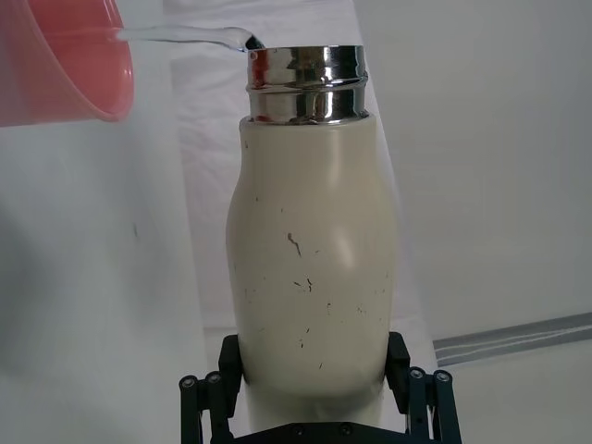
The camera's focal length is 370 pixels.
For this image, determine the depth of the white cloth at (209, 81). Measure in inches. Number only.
23.4

